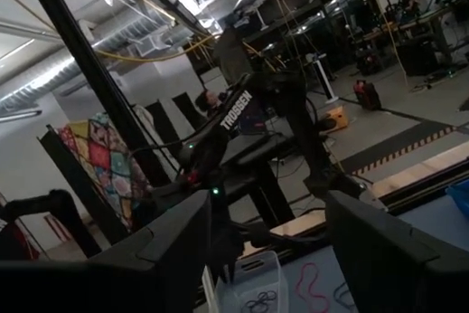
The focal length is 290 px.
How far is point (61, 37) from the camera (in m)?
0.601
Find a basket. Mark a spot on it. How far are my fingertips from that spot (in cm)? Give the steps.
Where the fingertips would meet: at (272, 201), depth ≈ 10.9 cm
Basket: at (256, 293), depth ≈ 66.0 cm
Forward = object depth - fingertip depth = 66.0 - 10.9 = 55.1 cm
Right of the fingertips ≈ 1.8 cm
Down from the fingertips ≈ 30.1 cm
Straight-line distance = √(forward² + right² + down²) = √(55.1² + 1.8² + 30.1²) = 62.8 cm
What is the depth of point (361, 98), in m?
4.223
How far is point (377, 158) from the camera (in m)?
2.812
